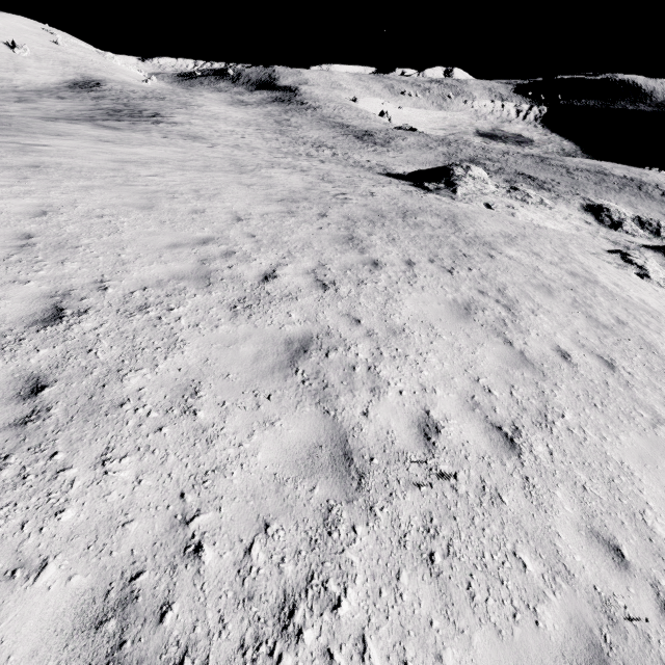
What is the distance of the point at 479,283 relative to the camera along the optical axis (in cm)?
869

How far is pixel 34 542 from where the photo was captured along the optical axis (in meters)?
2.28

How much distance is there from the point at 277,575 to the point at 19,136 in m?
17.1

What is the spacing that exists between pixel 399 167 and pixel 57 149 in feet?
118

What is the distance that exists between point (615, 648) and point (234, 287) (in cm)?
603

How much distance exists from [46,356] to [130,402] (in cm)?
121

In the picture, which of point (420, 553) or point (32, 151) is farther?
point (32, 151)

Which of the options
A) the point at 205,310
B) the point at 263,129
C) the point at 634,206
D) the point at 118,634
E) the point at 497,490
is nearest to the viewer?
the point at 118,634

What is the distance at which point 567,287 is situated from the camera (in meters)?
10.3

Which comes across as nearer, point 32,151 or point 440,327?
point 440,327

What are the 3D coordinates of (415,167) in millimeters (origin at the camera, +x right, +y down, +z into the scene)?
(10318, -20571, 41531)

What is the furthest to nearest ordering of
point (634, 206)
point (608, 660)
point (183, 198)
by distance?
1. point (634, 206)
2. point (183, 198)
3. point (608, 660)

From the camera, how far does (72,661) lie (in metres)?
1.89

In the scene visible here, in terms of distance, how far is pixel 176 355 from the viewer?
13.3 feet

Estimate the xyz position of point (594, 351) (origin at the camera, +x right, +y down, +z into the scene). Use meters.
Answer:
(5.45, 0.40, 6.90)

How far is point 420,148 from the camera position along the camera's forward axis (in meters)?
57.5

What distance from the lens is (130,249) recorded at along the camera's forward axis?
619 cm

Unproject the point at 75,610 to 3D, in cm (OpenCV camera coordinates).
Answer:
(-159, 172, 206)

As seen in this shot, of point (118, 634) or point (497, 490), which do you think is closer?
point (118, 634)

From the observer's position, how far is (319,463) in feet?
10.7

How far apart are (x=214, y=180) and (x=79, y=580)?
13.3m

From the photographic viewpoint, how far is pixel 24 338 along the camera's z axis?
149 inches

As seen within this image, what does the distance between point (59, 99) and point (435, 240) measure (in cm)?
8244
